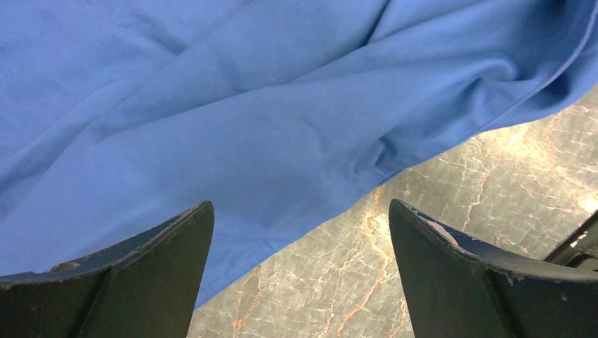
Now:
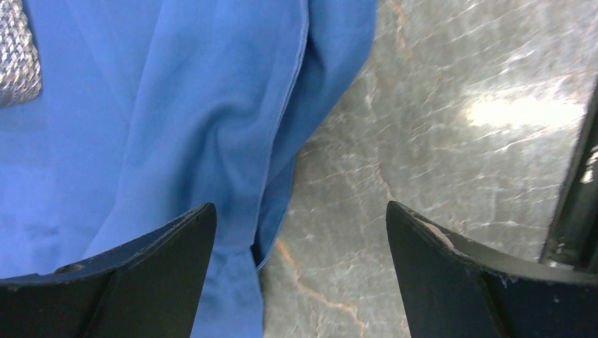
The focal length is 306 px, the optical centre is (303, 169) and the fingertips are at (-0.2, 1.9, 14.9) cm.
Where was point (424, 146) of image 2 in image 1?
[518, 182]
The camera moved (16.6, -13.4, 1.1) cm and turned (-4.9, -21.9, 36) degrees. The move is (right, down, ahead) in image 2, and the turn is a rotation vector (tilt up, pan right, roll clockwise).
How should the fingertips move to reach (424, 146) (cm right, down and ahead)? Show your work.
Same point in image 1: (518, 182)
Lens distortion: small
Corrected for the turn = (518, 182) rotated by (4.9, 21.9, -36) degrees = (704, -85)
Shift in x = 704 - 424 = 280 px
Pixels from centre = 704 - 303 = 401 px
Depth = (focal length × move right - pixels from centre × move ahead) / shift = (306 × 16.6 - 401 × 1.1) / 280 = (5079.6 - 441.1) / 280 = 4638.5 / 280 = 16.6 cm
Right of the camera = (x - centre x) × depth / focal length = (424 - 303) × 16.6 / 306 = 6.6 cm
Down from the camera = (y - centre y) × depth / focal length = (146 - 169) × 16.6 / 306 = -1.2 cm
Offset = (right, down, depth) - fingertips = (6.6, -1.2, 16.6) - (-0.2, 1.9, 14.9) = (6.8, -3.1, 1.7) cm
Would closing now pinch that exact spot? no
